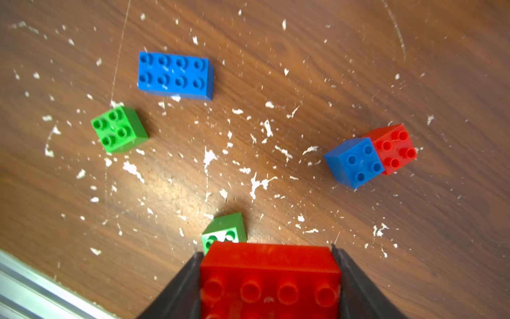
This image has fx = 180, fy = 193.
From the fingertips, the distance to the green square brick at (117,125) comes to 175 mm.
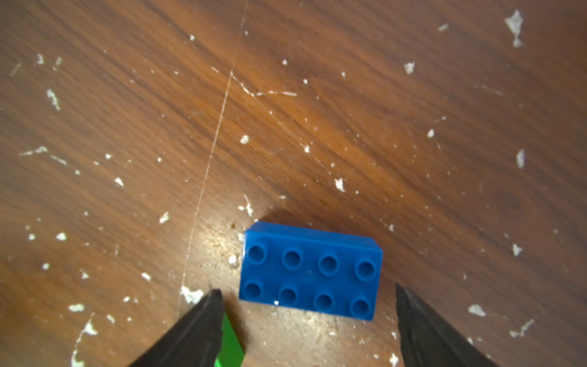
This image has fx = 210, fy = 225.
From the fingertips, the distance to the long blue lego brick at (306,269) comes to 15 mm.
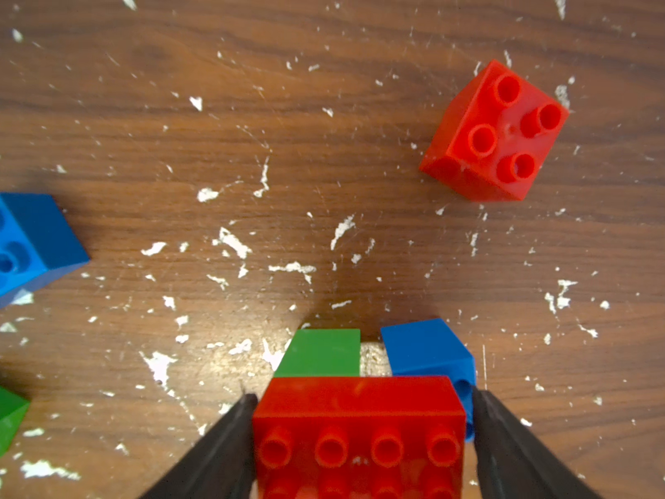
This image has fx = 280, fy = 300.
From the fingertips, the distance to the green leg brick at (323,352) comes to 24 mm.
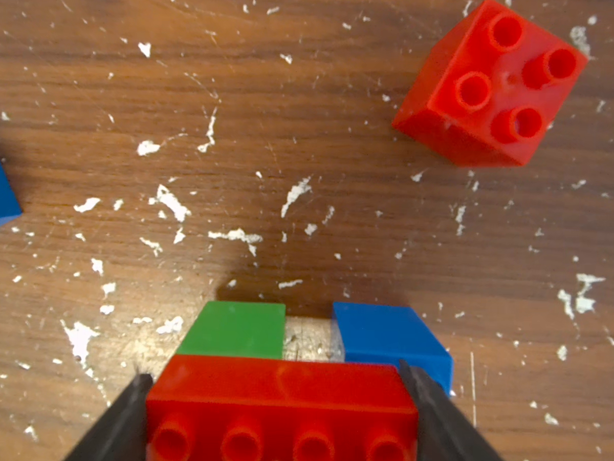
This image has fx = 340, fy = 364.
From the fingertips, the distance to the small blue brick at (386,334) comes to 43 mm.
